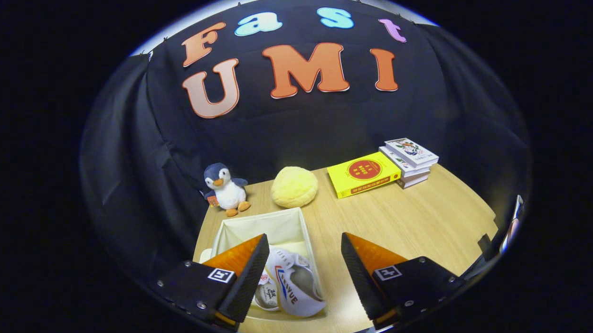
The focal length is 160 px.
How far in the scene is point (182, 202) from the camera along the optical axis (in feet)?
2.323

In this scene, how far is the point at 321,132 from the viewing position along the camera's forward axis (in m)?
0.715

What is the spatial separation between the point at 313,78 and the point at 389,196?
62.6cm

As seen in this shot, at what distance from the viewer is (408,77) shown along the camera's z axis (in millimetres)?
552

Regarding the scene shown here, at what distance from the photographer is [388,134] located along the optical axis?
0.731 meters

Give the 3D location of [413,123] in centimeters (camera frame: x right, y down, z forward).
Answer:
(68.6, -30.5, 70.1)

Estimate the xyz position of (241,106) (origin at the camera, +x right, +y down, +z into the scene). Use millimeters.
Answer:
(-247, -309, 625)

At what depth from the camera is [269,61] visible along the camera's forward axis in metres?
0.513

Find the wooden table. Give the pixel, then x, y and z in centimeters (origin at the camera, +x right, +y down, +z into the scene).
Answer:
[421,219], at (39.8, 18.9, 34.8)

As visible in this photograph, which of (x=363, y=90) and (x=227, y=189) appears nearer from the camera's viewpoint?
(x=227, y=189)

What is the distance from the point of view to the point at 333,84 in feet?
1.933

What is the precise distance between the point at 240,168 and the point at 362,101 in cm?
73.6

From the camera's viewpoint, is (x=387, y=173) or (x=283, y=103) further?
(x=283, y=103)

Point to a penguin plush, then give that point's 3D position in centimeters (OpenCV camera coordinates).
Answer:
(226, 188), at (-25.6, 8.9, 52.1)

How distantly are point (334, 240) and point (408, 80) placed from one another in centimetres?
96.6

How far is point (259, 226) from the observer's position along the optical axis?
0.328 meters

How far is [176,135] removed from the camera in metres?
0.660

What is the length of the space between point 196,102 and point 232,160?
0.410 metres

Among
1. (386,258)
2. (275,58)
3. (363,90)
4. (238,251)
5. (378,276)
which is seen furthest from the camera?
(363,90)

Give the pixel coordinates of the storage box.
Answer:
[305,223]

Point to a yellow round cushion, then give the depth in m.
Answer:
[294, 187], 0.486 m

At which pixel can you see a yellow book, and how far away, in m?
[364, 173], 0.549 m
